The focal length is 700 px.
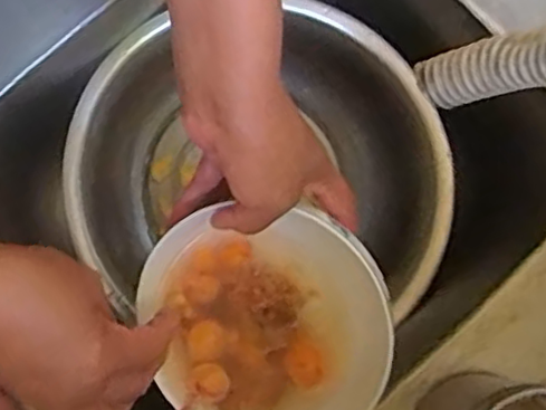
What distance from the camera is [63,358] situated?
34.4cm

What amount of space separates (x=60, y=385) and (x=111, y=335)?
35 millimetres

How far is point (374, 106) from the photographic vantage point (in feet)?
1.913

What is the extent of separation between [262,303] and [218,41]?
197 millimetres

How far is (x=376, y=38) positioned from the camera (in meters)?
0.564

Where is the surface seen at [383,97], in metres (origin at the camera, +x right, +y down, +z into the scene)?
(0.086, -0.087, 0.580)

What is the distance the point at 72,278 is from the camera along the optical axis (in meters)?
0.358

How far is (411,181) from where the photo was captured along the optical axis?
0.577 meters

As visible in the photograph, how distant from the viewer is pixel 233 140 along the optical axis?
368mm

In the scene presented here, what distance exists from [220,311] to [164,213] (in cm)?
14.8

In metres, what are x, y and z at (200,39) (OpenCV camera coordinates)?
(-0.037, -0.085, 0.352)

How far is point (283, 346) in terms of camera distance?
473 millimetres

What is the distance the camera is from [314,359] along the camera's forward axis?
482 millimetres

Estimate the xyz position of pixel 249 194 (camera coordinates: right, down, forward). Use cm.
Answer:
(-1.4, -0.6, 38.6)

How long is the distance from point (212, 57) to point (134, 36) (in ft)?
0.678

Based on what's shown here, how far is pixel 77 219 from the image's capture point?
0.525 meters
